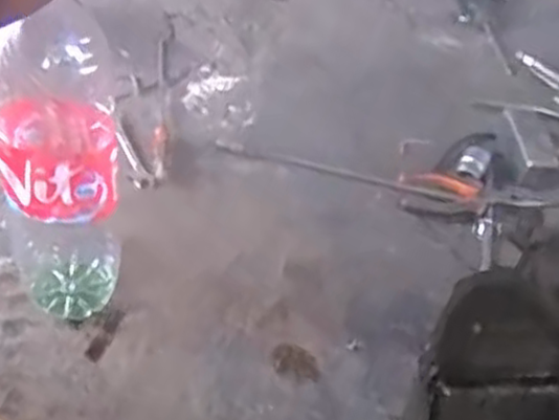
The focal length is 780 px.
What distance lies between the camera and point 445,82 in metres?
0.97

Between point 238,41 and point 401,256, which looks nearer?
point 401,256

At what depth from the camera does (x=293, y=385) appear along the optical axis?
651mm

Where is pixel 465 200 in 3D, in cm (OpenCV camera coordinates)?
(18.9, -0.9, 81.8)

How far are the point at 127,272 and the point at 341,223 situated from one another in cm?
22.5

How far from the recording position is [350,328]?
70.1 centimetres

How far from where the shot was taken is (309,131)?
894 mm

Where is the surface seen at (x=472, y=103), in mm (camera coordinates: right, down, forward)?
(221, -122, 929)

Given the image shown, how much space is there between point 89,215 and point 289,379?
0.22 meters

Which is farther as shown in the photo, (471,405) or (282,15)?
(282,15)

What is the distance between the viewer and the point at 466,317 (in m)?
0.31

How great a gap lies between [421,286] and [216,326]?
0.655 ft

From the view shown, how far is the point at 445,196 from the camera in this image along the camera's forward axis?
2.695 feet

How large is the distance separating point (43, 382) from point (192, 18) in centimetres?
54.6

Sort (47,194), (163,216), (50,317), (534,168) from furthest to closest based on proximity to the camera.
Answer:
(534,168), (163,216), (50,317), (47,194)

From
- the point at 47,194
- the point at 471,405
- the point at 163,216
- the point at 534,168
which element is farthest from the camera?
the point at 534,168

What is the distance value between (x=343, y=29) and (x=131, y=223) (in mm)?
483

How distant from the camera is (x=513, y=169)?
2.891 feet

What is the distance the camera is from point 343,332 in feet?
2.28

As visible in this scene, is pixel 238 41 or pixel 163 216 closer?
pixel 163 216

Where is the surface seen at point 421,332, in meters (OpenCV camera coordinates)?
(0.126, 0.110, 0.706)

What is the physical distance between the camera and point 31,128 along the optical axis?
59.7cm

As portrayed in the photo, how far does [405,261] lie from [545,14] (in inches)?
19.46
